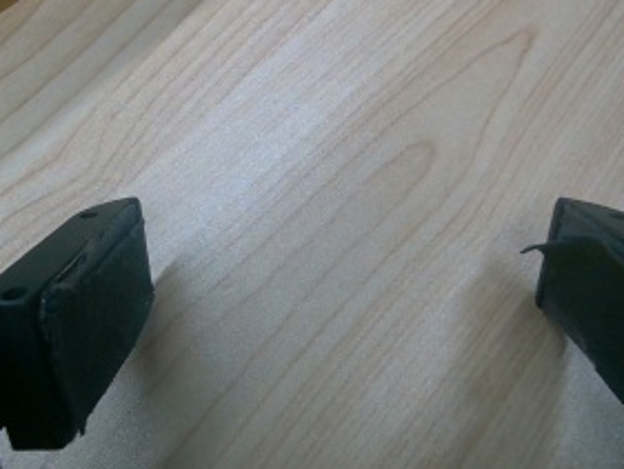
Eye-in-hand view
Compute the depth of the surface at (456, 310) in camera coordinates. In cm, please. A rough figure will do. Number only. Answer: 10
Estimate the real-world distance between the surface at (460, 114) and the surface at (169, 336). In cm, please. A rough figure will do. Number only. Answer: 9
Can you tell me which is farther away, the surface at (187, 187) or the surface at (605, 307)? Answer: surface at (187, 187)
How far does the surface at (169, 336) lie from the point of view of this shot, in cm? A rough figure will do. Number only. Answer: 10
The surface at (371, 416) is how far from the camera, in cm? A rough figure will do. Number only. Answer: 9
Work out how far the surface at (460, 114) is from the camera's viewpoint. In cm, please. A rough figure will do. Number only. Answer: 12
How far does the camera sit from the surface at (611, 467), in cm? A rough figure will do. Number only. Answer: 9
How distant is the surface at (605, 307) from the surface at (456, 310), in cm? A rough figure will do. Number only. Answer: 3
